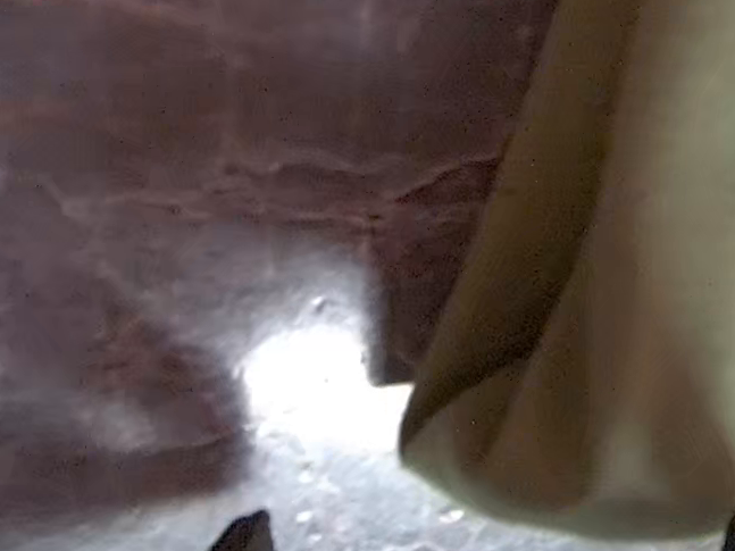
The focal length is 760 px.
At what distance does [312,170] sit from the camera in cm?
9.8

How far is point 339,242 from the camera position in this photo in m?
0.103

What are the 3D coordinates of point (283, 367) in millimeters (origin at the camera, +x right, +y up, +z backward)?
(-10, -10, -109)

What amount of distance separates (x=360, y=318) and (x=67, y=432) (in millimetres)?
37

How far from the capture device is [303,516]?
0.397 feet

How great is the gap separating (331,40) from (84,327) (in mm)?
43

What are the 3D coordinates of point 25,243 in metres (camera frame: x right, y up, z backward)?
(-0.037, 0.004, -0.094)

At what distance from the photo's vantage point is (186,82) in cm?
9.0

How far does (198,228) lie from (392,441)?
1.69 inches

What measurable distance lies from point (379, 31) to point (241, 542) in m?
0.057

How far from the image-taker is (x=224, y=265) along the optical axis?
10.1 centimetres

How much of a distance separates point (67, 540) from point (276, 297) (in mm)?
38

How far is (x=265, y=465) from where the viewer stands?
0.378 feet

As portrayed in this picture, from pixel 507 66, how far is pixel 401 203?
22 mm

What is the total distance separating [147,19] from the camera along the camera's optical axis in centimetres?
8.6

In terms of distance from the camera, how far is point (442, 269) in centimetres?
10.9

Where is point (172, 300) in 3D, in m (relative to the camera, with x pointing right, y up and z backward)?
(-0.023, -0.002, -0.101)

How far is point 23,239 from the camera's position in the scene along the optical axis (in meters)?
0.093
